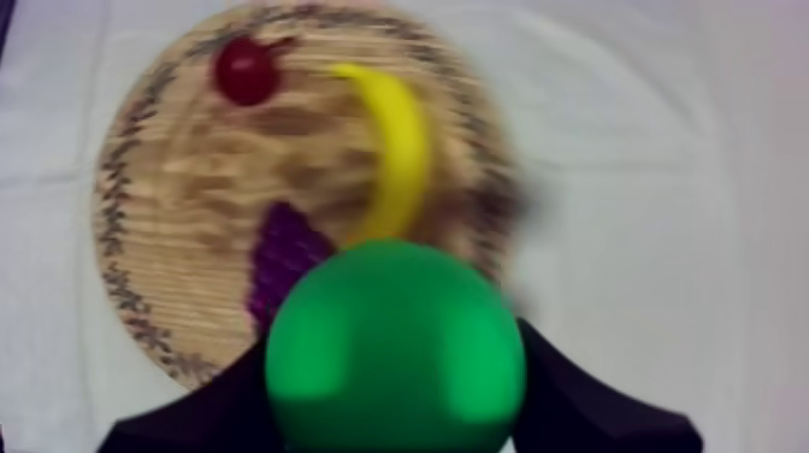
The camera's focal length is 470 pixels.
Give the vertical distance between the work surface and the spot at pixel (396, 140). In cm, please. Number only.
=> 3.0
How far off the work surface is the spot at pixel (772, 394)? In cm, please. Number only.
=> 1.5
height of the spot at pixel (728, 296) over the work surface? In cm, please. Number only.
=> 0.0
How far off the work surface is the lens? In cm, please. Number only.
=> 31.0
